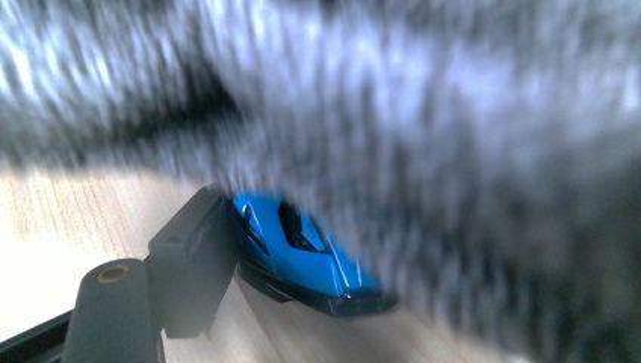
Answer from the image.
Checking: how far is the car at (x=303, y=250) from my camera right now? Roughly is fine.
8cm
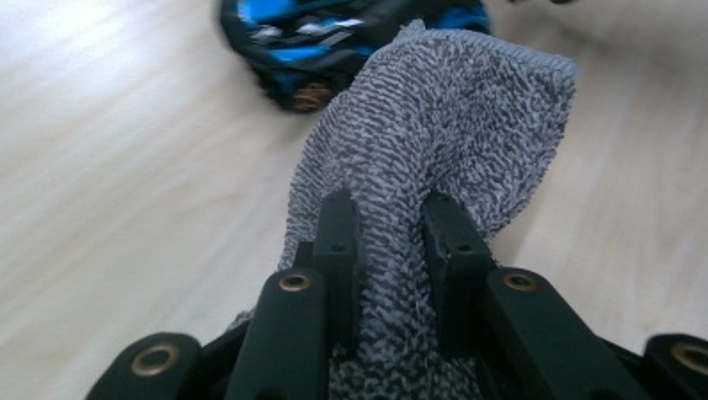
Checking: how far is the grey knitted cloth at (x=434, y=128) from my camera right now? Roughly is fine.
9cm
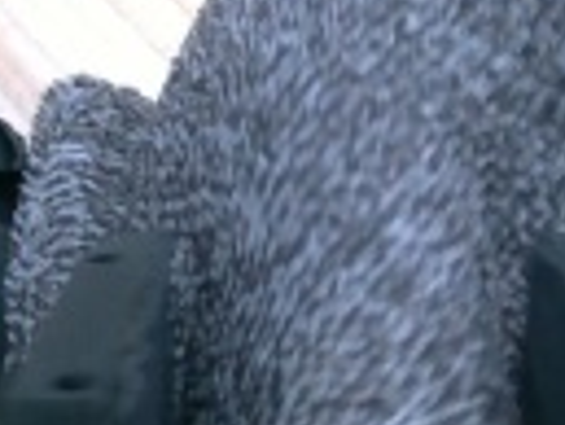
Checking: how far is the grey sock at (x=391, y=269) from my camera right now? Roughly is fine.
9cm
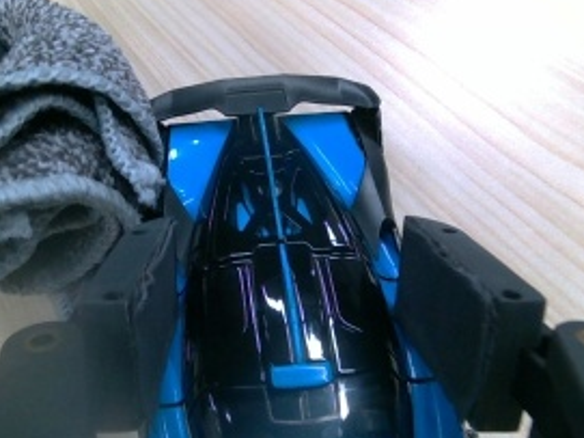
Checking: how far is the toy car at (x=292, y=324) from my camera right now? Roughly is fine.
8cm
